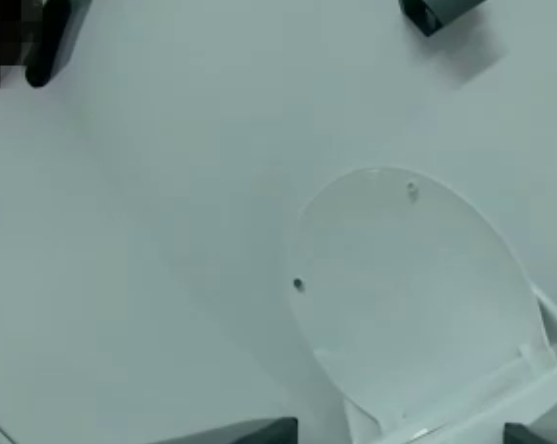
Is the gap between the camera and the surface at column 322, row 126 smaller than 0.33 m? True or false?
False
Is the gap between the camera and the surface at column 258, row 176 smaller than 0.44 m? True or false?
False
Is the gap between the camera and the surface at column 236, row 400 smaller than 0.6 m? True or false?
False
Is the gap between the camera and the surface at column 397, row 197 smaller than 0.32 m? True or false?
False
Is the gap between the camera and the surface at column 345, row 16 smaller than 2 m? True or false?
True
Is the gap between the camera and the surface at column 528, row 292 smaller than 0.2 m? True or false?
False
